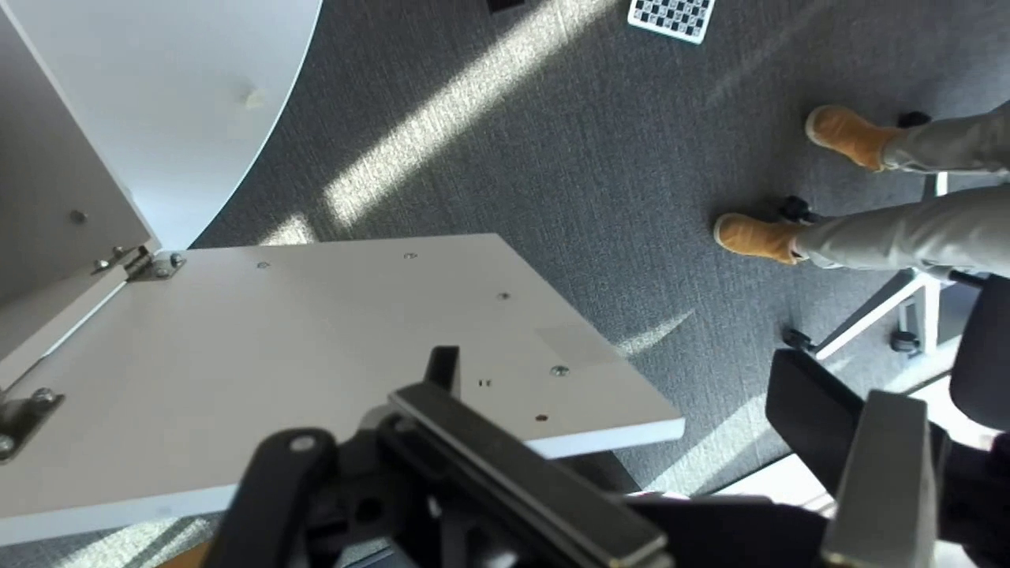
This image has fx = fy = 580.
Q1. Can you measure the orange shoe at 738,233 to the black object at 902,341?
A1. approx 782 millimetres

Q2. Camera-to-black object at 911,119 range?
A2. 1499 millimetres from the camera.

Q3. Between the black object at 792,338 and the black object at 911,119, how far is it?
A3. Somewhere around 644 millimetres.

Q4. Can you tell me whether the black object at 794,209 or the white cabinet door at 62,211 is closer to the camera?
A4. The white cabinet door is closer.

